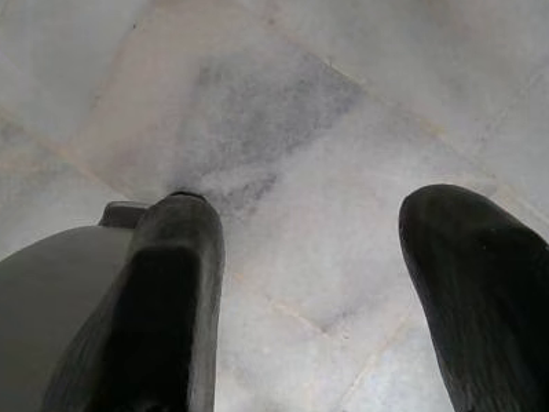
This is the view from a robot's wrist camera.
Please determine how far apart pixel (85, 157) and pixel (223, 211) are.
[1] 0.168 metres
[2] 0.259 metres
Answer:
[1]
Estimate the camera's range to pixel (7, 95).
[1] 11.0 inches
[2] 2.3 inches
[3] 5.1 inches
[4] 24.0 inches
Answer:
[4]
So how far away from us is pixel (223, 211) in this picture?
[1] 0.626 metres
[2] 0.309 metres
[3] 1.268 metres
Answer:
[1]
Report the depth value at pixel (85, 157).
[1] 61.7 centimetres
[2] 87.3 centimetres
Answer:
[1]
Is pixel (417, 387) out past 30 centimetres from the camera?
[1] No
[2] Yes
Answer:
[2]
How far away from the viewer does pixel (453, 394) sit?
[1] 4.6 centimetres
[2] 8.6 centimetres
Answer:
[2]
